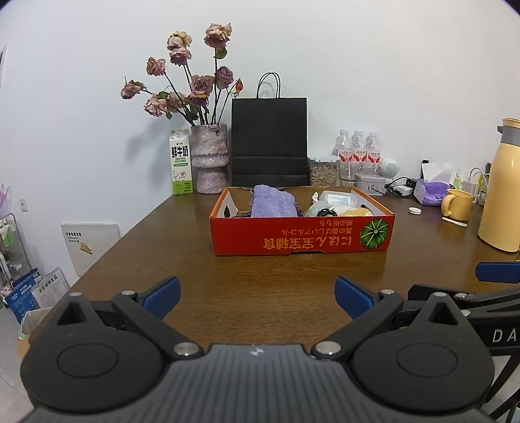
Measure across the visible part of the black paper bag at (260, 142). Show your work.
True size ~ 25.5 cm
Edge pixels: (230, 143), (306, 141)
Apparent size = sqrt((306 - 230)**2 + (143 - 141)**2) = 76 px
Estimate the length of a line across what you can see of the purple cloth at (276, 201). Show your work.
True size ~ 8.8 cm
Edge pixels: (252, 201), (294, 201)
Apparent size = 294 - 252 = 42 px
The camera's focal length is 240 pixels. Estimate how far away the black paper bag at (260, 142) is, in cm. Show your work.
Depth = focal length * true size / apparent size = 240 * 25.5 / 76 = 80.5 cm
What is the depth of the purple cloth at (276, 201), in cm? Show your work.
Depth = focal length * true size / apparent size = 240 * 8.8 / 42 = 50.3 cm
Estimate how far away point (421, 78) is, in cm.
75.2
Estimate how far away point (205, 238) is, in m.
0.492
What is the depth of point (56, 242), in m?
1.067
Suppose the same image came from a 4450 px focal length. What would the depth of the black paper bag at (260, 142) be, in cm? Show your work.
Depth = focal length * true size / apparent size = 4450 * 25.5 / 76 = 1493.1 cm
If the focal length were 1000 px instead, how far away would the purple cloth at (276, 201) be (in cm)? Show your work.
Depth = focal length * true size / apparent size = 1000 * 8.8 / 42 = 209.5 cm
